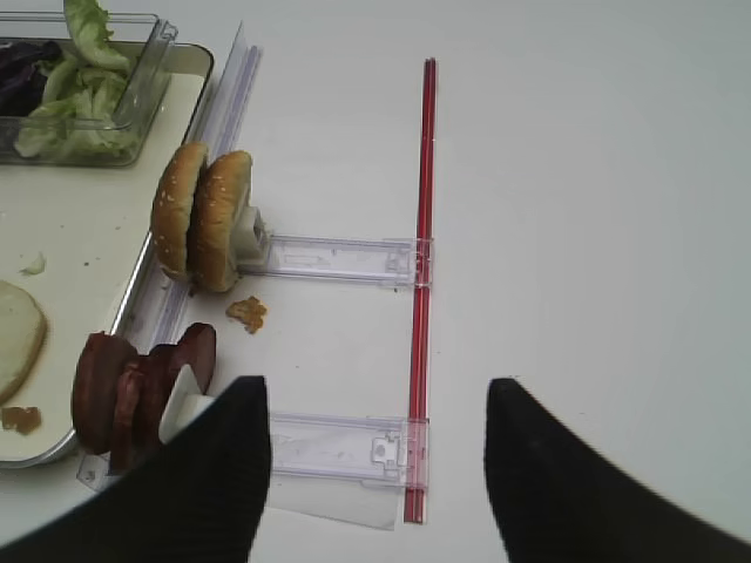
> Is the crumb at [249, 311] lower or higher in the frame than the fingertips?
higher
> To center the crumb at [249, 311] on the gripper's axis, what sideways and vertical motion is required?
left: 8.3 cm, then down: 9.4 cm
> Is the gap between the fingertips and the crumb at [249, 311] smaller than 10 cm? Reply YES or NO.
NO
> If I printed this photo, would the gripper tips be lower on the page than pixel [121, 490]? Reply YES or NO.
NO
